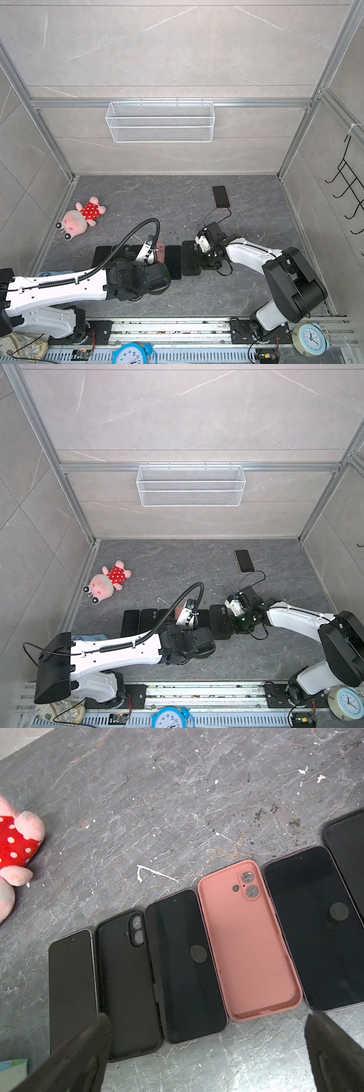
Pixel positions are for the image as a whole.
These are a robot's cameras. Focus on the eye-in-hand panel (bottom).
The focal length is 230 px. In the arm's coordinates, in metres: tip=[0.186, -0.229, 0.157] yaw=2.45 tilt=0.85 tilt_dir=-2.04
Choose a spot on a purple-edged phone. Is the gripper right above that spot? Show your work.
Purple-edged phone: at (325, 931)
Going straight down, the gripper lands at: (244, 1006)
Offset right in the picture ≈ 0.086 m
Offset up in the picture ≈ 0.066 m
Picture right, in the arm's axes = (cos(yaw), sin(yaw)) = (cos(2.45), sin(2.45)) = (-0.770, 0.638)
Picture up, in the arm's axes = (-sin(yaw), cos(yaw)) = (-0.638, -0.770)
Move = offset right × picture right + offset up × picture up = 0.086 × (-0.770, 0.638) + 0.066 × (-0.638, -0.770) = (-0.108, 0.004) m
Goal = tip + move = (0.186, -0.229) + (-0.108, 0.004) = (0.078, -0.225) m
Length of the move = √((-0.108)² + 0.004²) = 0.108 m
Lined up (within 0.02 m)? 0.108 ≥ 0.02, so no
